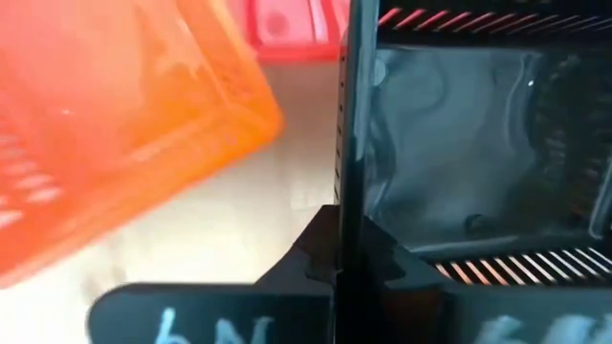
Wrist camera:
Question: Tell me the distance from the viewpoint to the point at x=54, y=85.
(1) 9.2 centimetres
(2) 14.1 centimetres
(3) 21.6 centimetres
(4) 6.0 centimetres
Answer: 2

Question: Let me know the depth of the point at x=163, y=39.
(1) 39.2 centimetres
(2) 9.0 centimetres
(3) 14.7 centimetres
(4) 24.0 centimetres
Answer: 3

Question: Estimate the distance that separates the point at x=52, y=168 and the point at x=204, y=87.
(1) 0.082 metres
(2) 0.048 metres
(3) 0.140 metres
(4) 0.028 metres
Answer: 1

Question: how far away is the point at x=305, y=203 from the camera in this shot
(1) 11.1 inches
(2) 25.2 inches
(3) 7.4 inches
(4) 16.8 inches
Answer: 3

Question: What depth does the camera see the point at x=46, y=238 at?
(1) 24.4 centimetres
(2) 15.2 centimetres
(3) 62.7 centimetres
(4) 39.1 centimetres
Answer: 2

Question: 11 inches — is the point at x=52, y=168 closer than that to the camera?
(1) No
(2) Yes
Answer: 2

